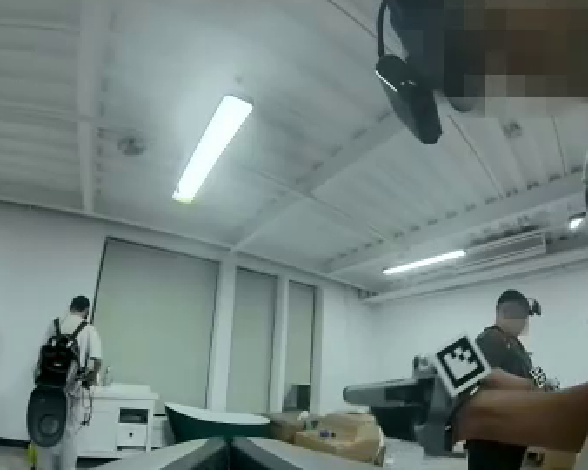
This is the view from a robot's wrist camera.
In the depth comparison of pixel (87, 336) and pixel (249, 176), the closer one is pixel (87, 336).
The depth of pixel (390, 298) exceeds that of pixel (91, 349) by 3.32 meters.
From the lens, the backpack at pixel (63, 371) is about 1.24 meters away.
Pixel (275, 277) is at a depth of 4.28 meters.
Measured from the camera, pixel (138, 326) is 2.64 meters away.
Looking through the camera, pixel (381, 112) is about 2.00 meters away.
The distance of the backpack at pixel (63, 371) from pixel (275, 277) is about 3.34 meters.
